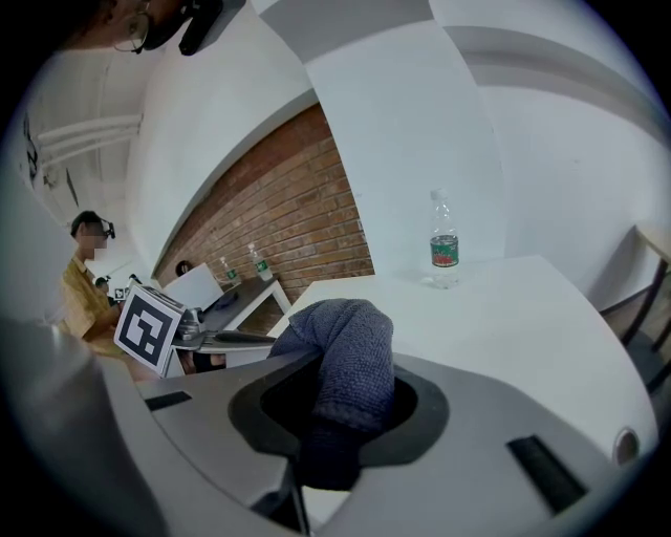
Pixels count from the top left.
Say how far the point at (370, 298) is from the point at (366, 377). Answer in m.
0.360 m
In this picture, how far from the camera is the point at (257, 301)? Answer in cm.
77.0 cm
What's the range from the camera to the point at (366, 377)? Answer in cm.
6.2 cm
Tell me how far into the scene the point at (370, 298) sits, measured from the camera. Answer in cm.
41.3 cm
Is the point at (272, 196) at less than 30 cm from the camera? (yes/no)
no
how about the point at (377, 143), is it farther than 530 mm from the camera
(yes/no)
no
